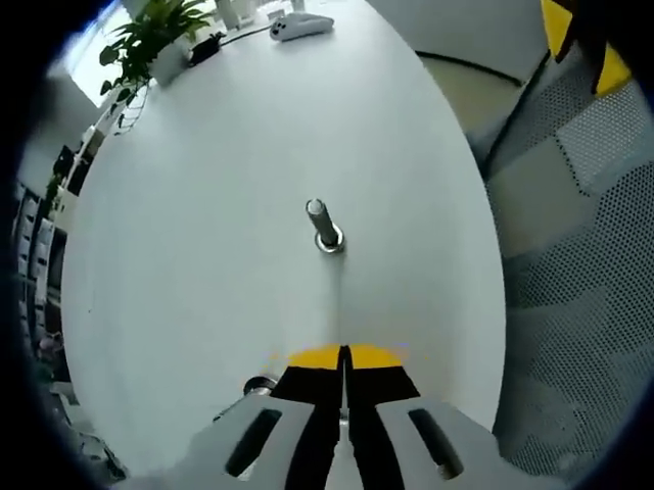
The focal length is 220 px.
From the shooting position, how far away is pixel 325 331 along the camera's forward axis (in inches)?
5.96

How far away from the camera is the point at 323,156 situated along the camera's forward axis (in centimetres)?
18.5

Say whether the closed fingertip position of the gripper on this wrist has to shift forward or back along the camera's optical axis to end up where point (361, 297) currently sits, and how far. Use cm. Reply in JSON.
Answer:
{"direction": "forward", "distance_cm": 3.0}

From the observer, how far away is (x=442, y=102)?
193mm

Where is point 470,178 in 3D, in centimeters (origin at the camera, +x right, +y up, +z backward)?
(12.1, 6.6, -16.7)

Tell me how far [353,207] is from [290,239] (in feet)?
0.183

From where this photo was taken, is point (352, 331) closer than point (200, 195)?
Yes

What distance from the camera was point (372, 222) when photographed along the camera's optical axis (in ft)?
0.545

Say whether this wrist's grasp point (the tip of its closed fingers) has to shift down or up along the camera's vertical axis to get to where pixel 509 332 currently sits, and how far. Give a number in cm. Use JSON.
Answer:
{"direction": "down", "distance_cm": 2.4}

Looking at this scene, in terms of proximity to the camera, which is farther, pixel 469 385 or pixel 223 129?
pixel 223 129

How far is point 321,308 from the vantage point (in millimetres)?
155

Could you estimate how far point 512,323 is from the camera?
5.50 inches

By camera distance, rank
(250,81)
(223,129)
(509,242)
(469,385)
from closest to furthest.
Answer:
(469,385)
(509,242)
(223,129)
(250,81)

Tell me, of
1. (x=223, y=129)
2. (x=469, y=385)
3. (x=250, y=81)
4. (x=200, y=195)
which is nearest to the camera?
(x=469, y=385)

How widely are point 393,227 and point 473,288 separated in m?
0.082

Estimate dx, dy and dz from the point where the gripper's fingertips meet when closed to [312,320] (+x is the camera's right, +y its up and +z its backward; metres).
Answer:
(-0.018, -0.002, -0.030)

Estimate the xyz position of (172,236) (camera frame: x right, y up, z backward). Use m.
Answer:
(-0.185, 0.014, -0.186)

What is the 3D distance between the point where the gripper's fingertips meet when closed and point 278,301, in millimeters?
58

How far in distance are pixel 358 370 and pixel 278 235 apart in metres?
0.124

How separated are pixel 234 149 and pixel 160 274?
162mm

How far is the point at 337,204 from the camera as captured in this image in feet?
0.565

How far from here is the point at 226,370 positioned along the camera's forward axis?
149 mm

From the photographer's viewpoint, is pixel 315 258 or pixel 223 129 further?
pixel 223 129

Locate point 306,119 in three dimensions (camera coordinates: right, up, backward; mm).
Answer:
(-37, 139, -201)

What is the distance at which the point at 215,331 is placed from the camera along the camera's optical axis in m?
0.158

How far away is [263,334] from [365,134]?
0.201m

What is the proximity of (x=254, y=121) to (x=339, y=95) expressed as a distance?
105mm
